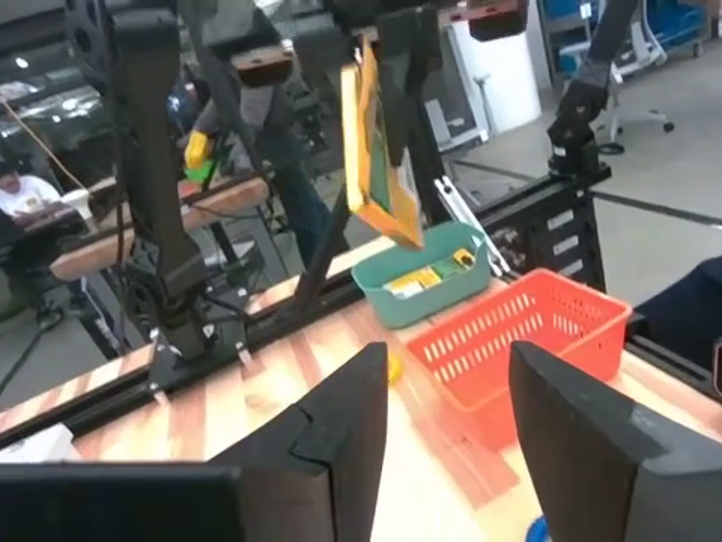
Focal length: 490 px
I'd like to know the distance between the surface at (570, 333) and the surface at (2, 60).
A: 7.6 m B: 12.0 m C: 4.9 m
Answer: C
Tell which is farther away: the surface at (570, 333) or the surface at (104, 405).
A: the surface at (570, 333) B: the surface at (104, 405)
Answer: B
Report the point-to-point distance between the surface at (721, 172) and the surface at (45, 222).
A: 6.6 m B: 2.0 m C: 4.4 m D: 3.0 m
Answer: C
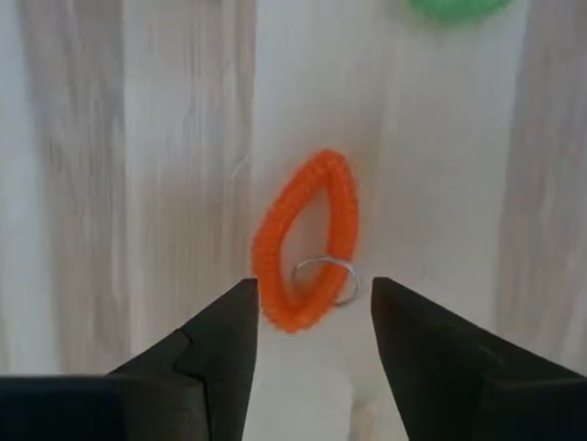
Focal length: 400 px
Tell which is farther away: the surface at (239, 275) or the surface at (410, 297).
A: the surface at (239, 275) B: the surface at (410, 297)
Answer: A
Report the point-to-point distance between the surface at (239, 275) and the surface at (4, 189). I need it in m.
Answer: 0.1 m
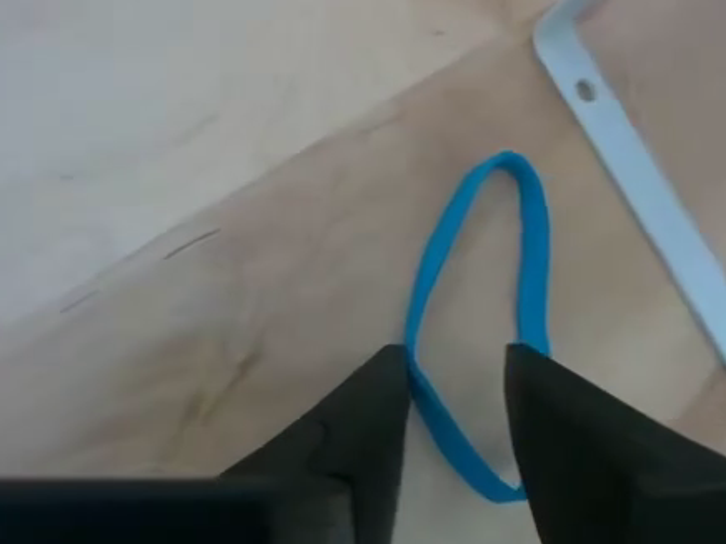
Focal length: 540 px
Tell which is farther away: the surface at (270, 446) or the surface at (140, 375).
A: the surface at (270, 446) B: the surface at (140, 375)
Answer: B
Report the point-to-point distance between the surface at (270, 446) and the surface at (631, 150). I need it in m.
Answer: 0.1 m
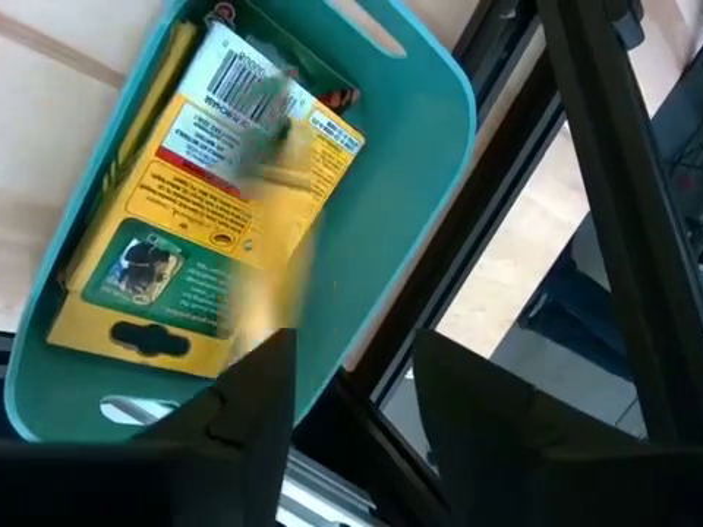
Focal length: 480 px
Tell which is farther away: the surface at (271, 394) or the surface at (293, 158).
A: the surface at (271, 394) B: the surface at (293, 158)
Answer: B
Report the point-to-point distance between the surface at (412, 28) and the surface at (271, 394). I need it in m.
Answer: 0.1 m
